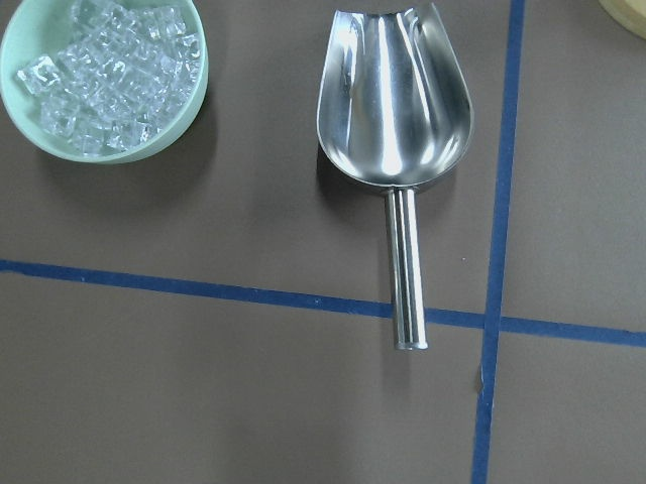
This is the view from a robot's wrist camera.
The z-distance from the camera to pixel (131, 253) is 339 mm.
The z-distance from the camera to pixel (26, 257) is 344 mm.
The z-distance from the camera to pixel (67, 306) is 338 mm.
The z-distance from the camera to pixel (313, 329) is 324 mm.
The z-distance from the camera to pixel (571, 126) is 325 mm.
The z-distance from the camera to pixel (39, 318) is 339 mm.
